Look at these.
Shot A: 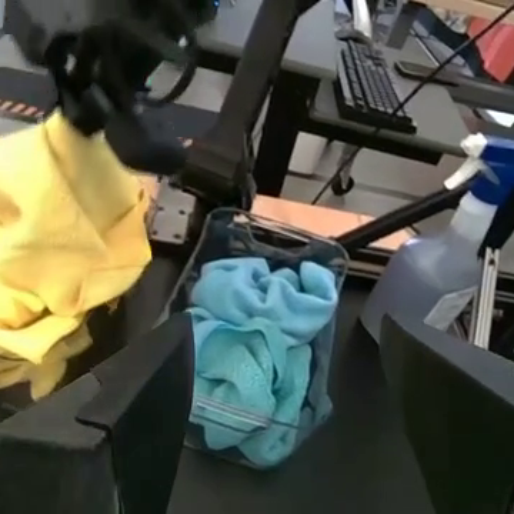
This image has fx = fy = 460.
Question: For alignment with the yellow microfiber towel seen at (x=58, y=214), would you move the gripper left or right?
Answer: left

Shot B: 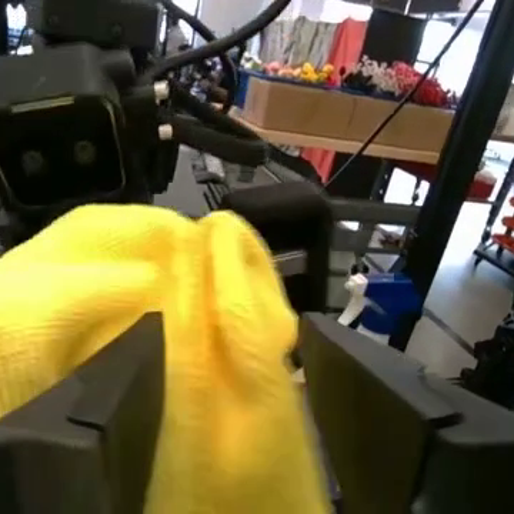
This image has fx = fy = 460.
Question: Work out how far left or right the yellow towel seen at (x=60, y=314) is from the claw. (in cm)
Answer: left 4.0

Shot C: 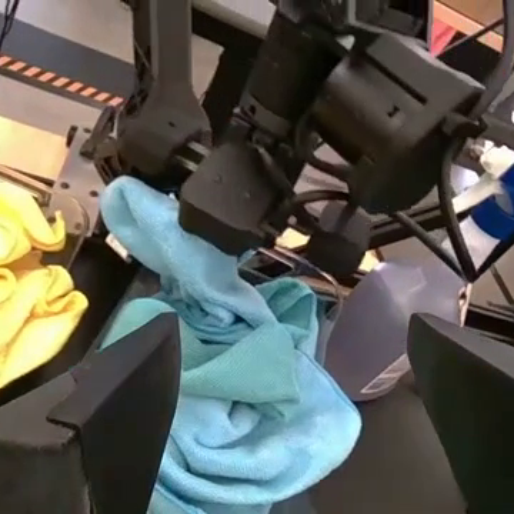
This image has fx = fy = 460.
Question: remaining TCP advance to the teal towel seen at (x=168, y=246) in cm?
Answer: 17.4

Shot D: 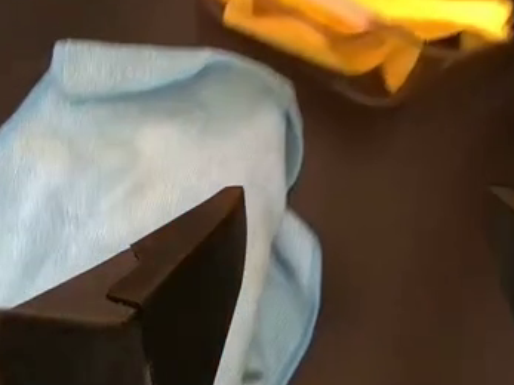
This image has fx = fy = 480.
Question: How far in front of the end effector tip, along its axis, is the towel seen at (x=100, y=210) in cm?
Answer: 11.5

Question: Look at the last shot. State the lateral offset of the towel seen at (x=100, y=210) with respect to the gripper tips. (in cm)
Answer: left 12.3

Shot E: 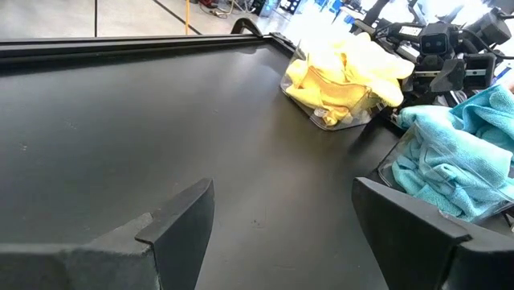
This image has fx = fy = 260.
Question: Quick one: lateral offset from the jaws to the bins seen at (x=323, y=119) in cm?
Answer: right 11.0

